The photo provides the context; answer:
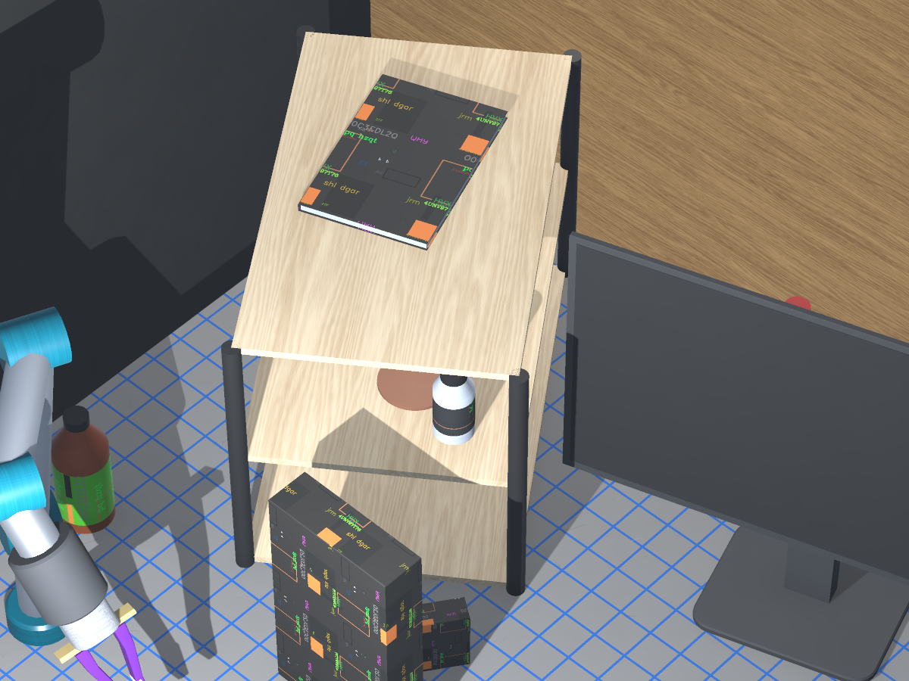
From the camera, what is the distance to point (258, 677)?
13.912ft

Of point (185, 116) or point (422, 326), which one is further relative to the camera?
point (185, 116)

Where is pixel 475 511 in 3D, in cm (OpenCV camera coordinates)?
(2.4, 19.8, 439.3)

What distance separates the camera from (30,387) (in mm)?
3760

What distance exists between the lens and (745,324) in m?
4.021

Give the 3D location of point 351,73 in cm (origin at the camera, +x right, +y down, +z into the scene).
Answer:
(-11.8, -30.9, 438.1)

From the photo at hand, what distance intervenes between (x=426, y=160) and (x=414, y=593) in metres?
0.540

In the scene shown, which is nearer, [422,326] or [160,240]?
[422,326]

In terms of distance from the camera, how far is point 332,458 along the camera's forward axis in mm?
4214

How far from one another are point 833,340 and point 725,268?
5.250 ft

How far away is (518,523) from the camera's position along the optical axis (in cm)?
422.4

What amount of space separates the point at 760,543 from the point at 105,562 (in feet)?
2.463

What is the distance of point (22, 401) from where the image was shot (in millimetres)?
3751

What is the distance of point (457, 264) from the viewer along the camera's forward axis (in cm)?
417.3

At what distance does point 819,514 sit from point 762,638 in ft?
0.572

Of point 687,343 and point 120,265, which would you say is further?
point 120,265

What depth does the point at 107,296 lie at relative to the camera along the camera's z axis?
4646mm
